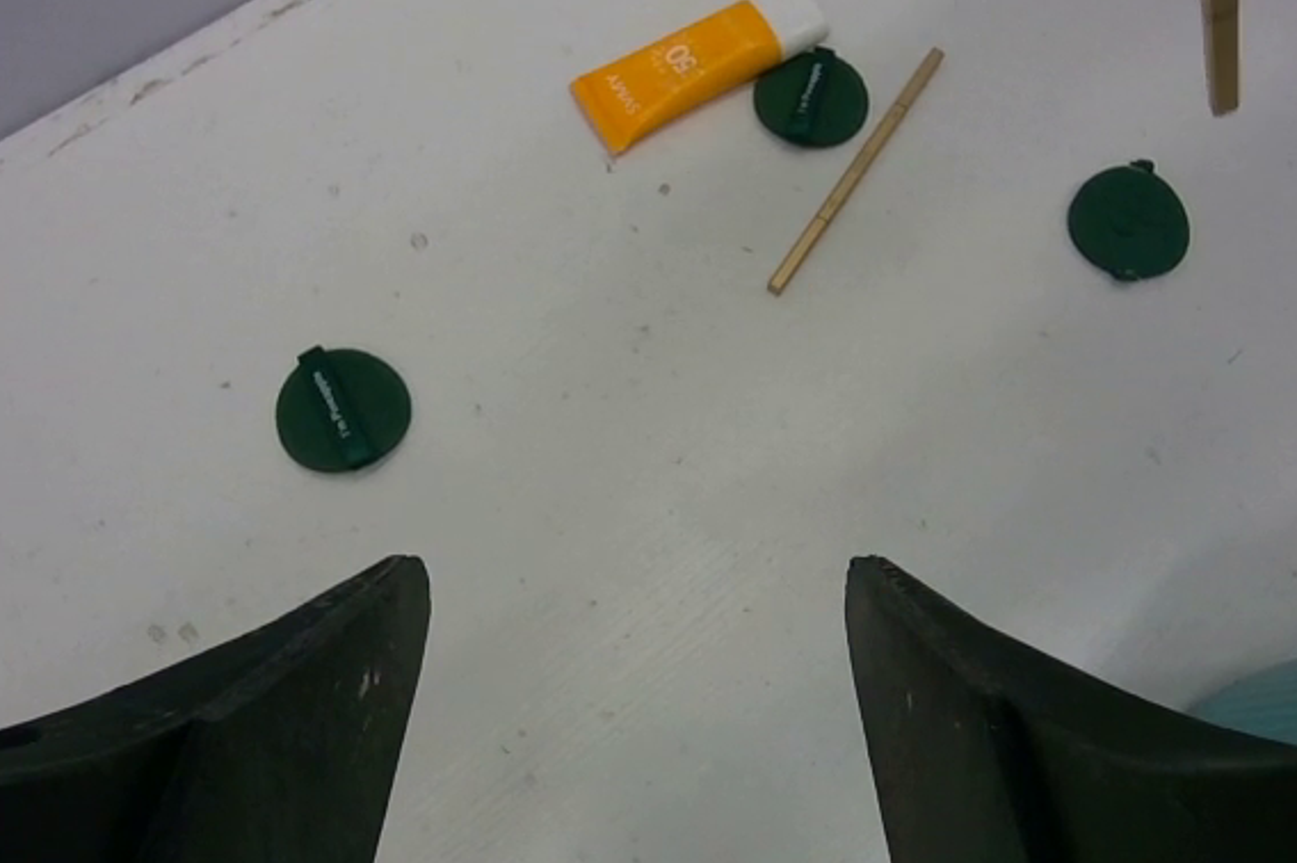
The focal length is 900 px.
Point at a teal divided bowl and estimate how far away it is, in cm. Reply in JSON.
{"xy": [1284, 704], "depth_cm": 25.3}
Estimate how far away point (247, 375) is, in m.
0.355
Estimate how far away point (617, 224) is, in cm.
38.3
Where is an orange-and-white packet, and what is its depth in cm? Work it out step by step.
Location: (720, 53)
Edges: (684, 30), (719, 92)
Size in the image = √((719 - 684)² + (92 - 30)²) = 71 px
Actual size ≈ 3.2 cm
Depth = focal length × actual size / size in the image = 900 × 3.2 / 71 = 40.6 cm
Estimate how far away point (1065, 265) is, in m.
0.383
